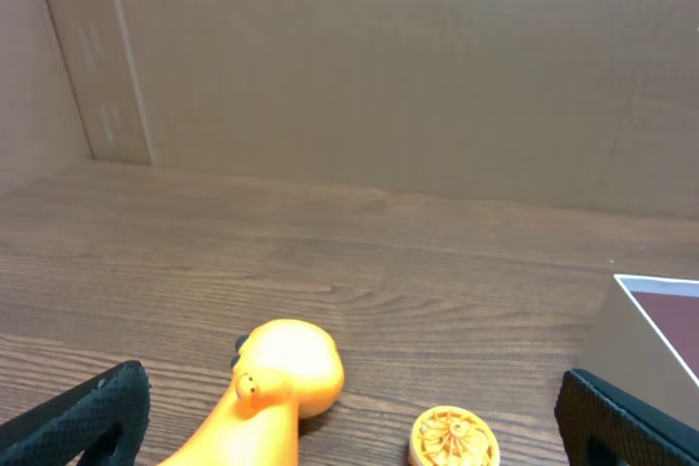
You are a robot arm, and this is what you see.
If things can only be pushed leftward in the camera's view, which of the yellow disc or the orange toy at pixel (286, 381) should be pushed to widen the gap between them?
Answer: the orange toy
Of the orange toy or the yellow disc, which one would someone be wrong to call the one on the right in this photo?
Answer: the orange toy
